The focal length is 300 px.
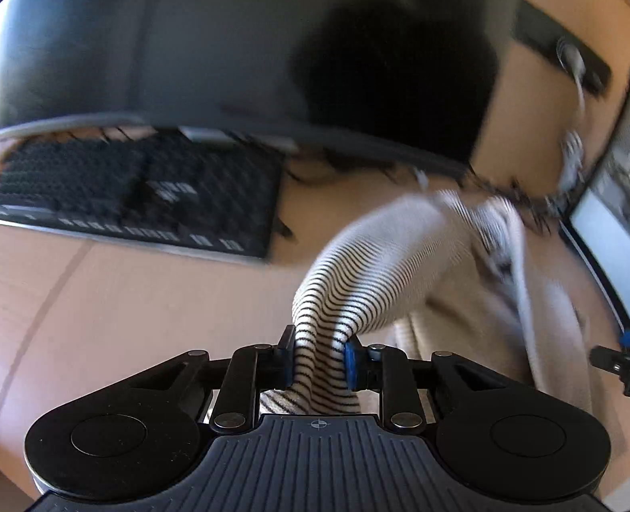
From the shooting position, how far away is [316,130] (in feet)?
0.85

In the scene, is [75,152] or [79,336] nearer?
[79,336]

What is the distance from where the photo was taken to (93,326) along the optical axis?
19.0 cm

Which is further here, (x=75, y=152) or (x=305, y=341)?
(x=75, y=152)

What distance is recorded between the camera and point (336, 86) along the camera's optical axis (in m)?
0.23

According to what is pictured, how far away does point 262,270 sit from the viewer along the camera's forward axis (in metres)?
0.27

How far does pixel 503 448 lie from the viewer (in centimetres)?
4.2

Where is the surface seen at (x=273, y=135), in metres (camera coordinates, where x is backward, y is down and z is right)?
(-0.266, -0.114, -0.039)

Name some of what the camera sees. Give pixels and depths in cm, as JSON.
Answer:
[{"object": "dark monitor", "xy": [156, 56], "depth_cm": 22.1}, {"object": "wooden desk", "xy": [136, 317], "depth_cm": 20.7}, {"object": "black keyboard", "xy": [136, 197], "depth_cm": 25.4}]

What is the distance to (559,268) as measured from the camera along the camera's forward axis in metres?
0.37

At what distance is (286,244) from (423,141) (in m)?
0.17

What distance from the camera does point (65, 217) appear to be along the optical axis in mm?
233

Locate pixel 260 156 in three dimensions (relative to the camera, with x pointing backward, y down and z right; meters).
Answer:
(-0.303, -0.105, -0.058)

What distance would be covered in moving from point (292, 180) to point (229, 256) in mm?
156

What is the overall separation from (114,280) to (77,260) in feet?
0.20

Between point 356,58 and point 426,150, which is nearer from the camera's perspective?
point 356,58

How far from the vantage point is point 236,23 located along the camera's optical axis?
20.4cm

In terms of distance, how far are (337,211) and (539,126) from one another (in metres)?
0.44
